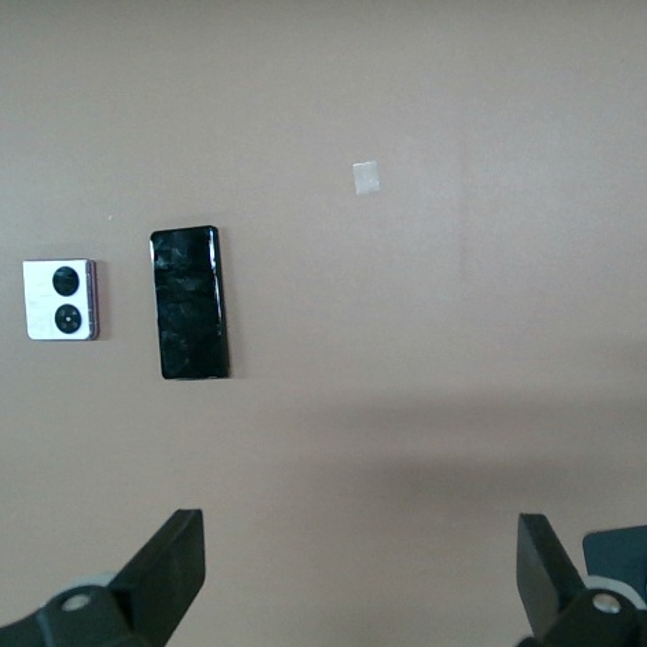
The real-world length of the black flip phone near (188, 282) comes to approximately 15.6 cm.
